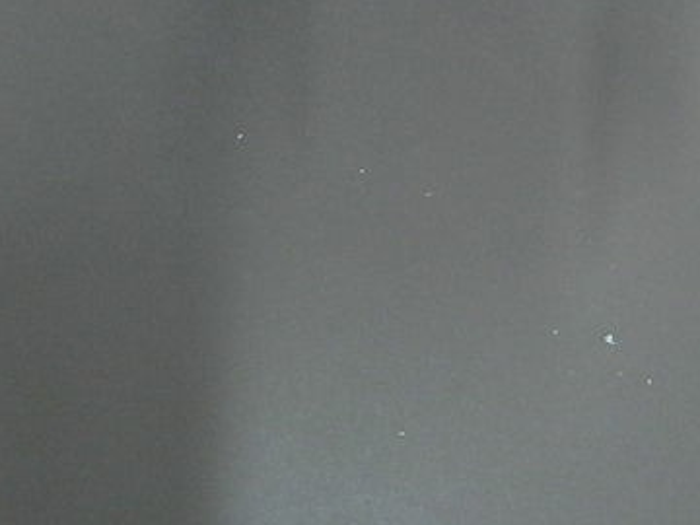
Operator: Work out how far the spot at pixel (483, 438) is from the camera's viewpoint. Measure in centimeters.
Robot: About 29.4 centimeters.
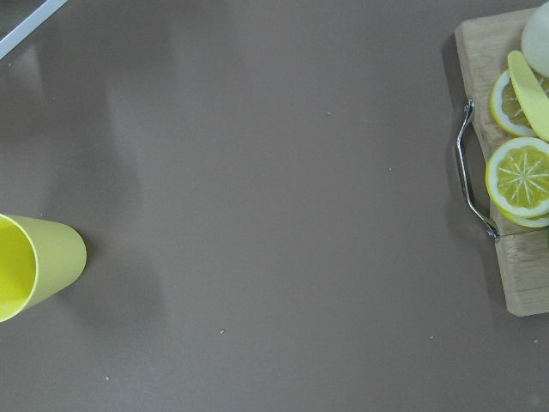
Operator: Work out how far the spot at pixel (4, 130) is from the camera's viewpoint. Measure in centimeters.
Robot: About 35.7 centimeters.
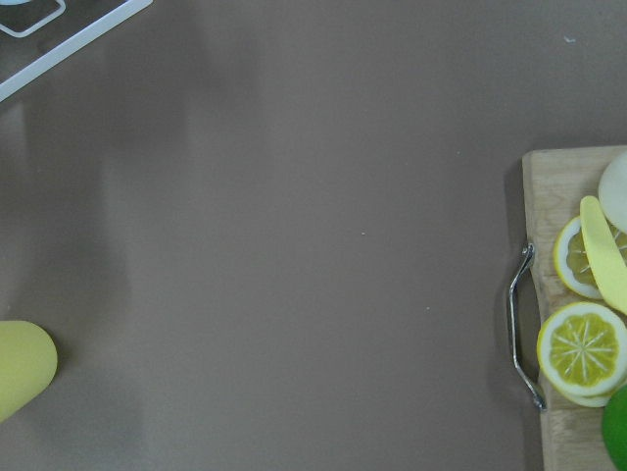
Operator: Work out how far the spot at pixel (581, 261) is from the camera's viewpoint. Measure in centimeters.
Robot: About 30.0 centimeters.
